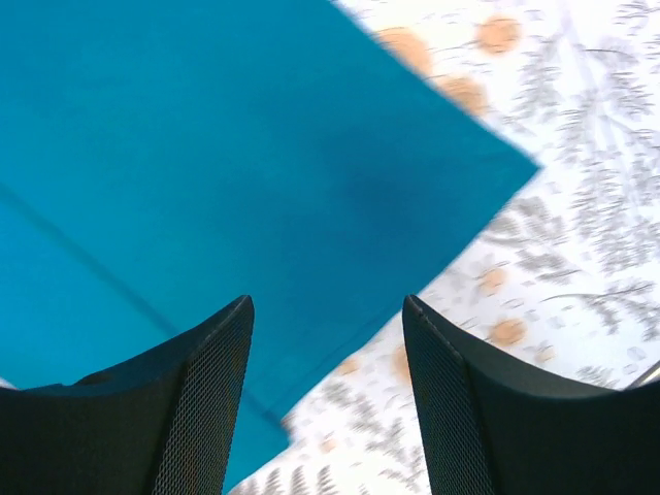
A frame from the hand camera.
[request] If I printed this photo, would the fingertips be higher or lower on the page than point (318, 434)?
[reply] higher
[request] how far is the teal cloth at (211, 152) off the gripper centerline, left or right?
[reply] left 6.9 cm
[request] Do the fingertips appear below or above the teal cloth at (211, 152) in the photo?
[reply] below
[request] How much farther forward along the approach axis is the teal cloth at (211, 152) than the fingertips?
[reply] roughly 11.7 cm
